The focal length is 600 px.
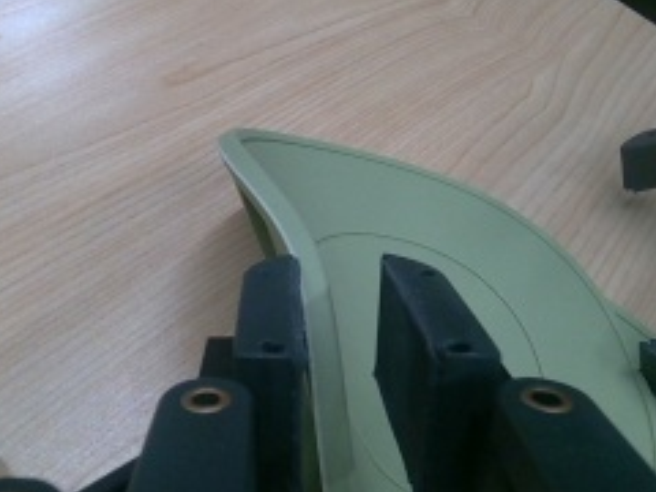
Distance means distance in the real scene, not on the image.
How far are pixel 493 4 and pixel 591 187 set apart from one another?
4.88 inches

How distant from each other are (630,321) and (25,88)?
0.731ft

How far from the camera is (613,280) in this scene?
233mm

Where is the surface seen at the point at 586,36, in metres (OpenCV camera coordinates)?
(0.137, -0.112, 0.335)

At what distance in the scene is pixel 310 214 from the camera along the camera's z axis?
0.183 metres

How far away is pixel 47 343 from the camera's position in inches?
6.02

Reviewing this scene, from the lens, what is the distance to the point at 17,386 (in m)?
0.144

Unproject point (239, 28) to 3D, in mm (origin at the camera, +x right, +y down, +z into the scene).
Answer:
(-38, -92, 254)

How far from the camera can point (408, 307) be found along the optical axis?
0.289ft

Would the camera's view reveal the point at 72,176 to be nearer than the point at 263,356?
No

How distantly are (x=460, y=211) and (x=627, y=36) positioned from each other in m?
0.212

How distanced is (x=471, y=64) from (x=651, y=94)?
0.341 ft

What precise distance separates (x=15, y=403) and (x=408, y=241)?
12.2cm

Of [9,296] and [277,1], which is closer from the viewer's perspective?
[9,296]

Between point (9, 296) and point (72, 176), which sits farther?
point (72, 176)

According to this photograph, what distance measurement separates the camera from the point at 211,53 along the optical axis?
24.0cm

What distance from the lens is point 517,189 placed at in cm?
24.7

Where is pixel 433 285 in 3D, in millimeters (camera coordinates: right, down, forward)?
(16, 6, 95)

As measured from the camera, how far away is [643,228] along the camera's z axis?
0.844 feet

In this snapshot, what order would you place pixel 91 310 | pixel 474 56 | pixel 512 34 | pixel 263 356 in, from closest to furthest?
1. pixel 263 356
2. pixel 91 310
3. pixel 474 56
4. pixel 512 34

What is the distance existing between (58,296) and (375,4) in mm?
211

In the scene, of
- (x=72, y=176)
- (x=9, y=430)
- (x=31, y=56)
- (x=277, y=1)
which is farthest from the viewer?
(x=277, y=1)

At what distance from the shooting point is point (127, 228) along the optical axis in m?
0.181
